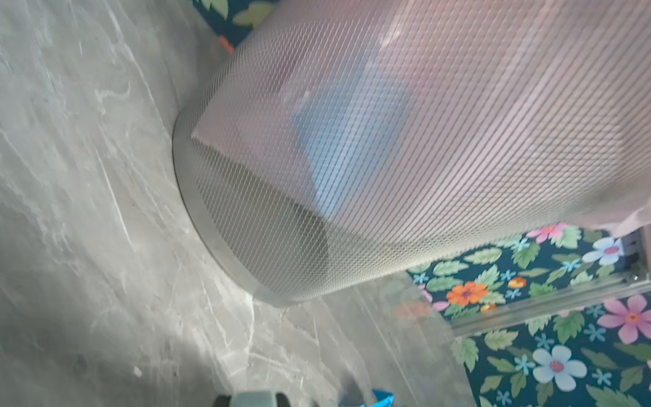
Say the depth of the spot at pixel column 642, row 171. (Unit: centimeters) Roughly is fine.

19 cm.

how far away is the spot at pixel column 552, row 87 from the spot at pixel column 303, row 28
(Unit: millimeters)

126 mm.

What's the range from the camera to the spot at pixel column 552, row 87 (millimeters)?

172 mm.

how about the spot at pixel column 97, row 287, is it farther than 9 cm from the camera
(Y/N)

Y.

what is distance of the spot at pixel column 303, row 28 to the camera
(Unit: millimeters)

208 mm.

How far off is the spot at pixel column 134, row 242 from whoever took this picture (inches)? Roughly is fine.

7 in.

